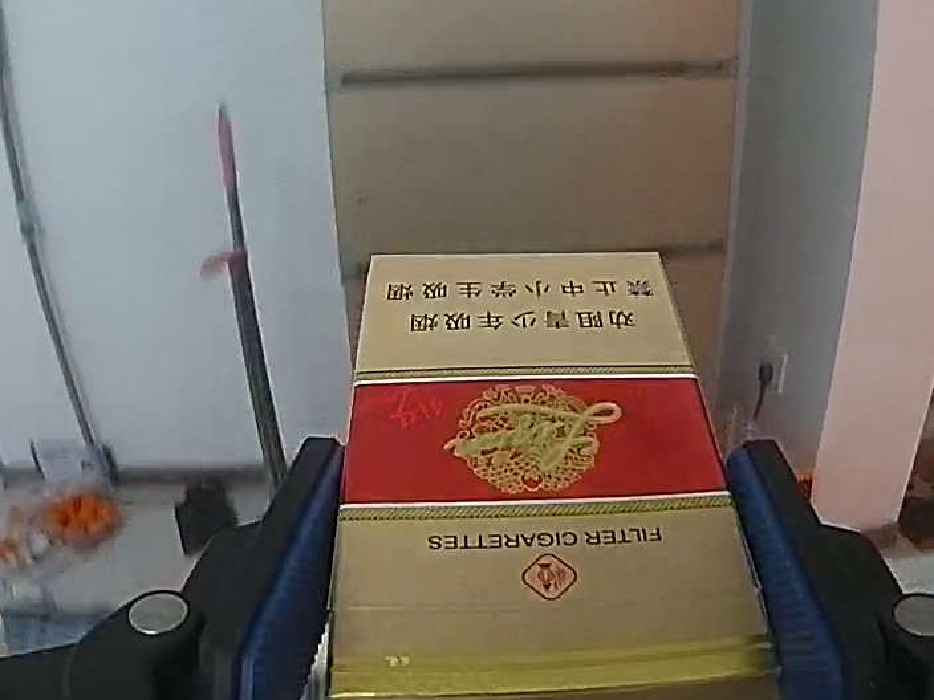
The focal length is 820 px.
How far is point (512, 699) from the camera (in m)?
0.088
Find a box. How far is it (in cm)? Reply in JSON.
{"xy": [544, 578], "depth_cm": 10.1}
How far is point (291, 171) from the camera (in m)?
1.480
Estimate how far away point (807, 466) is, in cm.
141.0
